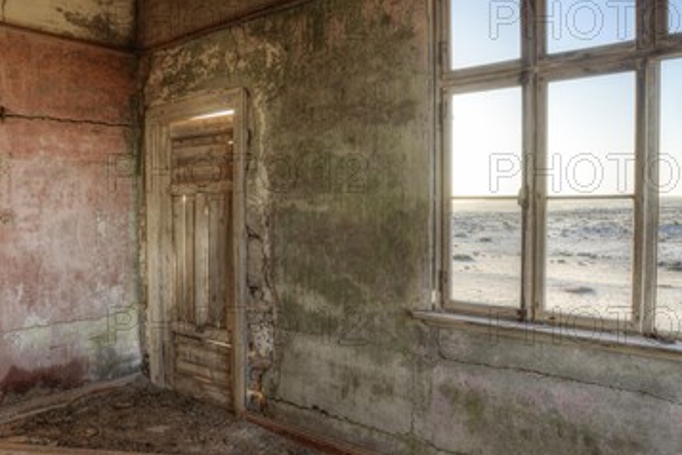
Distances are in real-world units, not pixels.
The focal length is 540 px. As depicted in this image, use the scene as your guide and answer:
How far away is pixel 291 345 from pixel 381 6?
2.27 m

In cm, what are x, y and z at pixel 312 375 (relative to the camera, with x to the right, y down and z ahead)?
(-21, 100, 366)

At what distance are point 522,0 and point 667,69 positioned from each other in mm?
771

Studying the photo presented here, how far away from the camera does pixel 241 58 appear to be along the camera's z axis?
12.9 feet

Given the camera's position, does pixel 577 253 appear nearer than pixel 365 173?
Yes

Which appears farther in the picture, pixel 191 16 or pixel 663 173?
pixel 191 16

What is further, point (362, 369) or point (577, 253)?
point (362, 369)

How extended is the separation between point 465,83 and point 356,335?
1628mm

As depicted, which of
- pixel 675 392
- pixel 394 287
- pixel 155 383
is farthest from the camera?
pixel 155 383

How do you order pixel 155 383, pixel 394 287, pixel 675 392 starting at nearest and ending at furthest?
pixel 675 392, pixel 394 287, pixel 155 383

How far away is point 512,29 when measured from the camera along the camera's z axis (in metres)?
2.90

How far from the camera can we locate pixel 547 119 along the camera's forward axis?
2.84m

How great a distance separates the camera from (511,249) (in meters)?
2.96

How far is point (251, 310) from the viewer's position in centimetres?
395

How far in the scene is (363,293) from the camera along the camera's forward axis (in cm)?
338

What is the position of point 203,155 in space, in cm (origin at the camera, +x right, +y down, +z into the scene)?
(-112, -58, 427)

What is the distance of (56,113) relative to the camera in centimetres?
418

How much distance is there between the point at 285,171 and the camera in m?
3.71

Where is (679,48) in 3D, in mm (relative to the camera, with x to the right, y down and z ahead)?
(1451, -774, 2481)

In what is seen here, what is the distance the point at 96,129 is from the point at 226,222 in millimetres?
1471

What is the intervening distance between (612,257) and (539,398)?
0.78m

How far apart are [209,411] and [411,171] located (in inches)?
98.2

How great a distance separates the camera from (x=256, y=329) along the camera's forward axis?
12.9ft
